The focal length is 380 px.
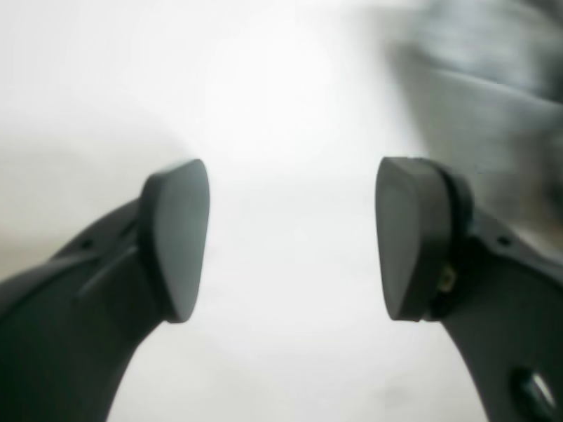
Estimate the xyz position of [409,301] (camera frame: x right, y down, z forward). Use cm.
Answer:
(3.0, 2.1, 8.7)

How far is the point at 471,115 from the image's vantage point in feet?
0.736

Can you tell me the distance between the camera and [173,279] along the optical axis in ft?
0.302

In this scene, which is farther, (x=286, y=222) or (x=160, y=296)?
(x=286, y=222)

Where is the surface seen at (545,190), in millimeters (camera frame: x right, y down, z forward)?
(162, -13, 223)

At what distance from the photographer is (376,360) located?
0.206 meters

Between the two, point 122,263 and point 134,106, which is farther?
point 134,106

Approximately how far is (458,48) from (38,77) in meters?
0.229

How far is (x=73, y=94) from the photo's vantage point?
0.195 metres

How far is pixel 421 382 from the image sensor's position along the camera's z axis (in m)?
0.208

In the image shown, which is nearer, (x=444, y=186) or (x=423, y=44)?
(x=444, y=186)

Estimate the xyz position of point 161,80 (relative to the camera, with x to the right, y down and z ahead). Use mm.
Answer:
(-63, -69, 203)

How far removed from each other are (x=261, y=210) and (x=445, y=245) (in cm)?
13.7

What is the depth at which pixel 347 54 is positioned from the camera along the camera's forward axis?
0.737ft

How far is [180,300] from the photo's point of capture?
0.096 m

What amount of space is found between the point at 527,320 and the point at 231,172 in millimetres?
161

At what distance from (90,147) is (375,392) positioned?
19.4 cm

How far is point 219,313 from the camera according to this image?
0.644ft

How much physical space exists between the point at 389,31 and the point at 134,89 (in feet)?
0.505

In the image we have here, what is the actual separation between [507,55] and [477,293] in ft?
0.687

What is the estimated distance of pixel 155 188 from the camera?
8.7 cm
